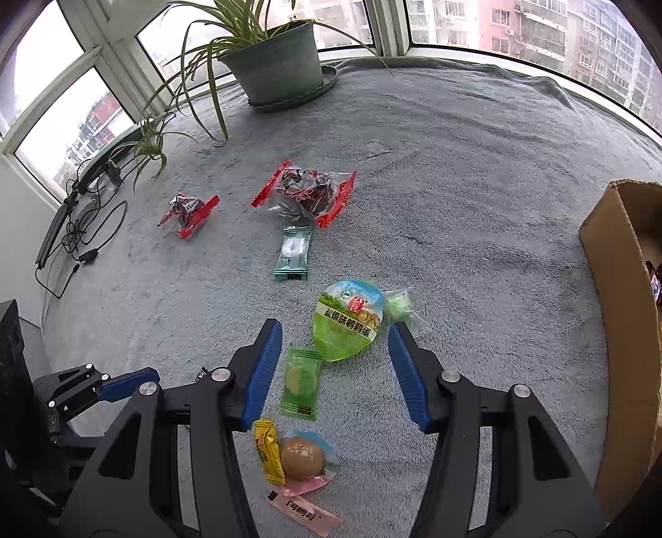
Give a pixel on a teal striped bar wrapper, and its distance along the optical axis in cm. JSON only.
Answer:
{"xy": [294, 255], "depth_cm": 19.0}

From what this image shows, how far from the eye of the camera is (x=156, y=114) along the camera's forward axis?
56.5 centimetres

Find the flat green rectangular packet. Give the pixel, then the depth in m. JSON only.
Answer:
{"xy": [301, 382], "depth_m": 0.145}

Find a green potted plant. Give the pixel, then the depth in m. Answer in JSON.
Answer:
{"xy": [277, 61], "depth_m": 0.254}

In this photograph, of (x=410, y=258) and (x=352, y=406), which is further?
(x=410, y=258)

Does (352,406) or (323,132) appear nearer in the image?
(352,406)

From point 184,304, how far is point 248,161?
0.178 meters

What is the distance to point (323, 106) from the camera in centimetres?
29.9

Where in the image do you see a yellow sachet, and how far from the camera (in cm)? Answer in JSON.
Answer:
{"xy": [269, 451], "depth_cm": 11.7}

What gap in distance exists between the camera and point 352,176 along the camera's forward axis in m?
0.189

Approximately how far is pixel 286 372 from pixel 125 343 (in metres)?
0.204

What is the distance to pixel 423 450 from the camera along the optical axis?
0.364ft

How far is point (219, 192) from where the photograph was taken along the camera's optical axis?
0.862ft

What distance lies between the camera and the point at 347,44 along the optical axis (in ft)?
1.190

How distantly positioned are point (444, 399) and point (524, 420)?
0.029 m

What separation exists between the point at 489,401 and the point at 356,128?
27.4cm

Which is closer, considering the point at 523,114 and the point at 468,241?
the point at 468,241

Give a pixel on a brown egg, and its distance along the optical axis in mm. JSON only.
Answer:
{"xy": [302, 457], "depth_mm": 114}

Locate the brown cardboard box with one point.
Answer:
(620, 314)

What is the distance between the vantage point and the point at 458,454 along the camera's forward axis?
0.043 meters

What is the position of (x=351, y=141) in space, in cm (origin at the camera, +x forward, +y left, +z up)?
(24.5, -2.0, 12.5)

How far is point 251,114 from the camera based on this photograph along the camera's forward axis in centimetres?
34.8

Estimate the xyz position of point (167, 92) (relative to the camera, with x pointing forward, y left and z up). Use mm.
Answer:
(543, 517, 531)
